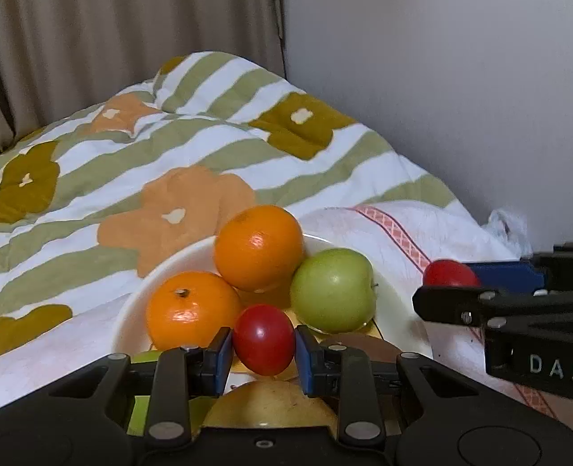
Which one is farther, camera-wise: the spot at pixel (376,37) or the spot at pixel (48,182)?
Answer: spot at pixel (376,37)
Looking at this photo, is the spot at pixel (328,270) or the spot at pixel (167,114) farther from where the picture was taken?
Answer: spot at pixel (167,114)
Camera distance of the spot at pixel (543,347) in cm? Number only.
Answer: 6.8
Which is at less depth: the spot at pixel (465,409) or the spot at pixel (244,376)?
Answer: spot at pixel (465,409)
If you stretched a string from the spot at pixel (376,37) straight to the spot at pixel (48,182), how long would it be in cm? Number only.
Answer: 91.7
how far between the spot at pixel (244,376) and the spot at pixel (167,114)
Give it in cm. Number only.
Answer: 80.6
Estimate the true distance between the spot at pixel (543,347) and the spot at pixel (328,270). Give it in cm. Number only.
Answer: 13.7
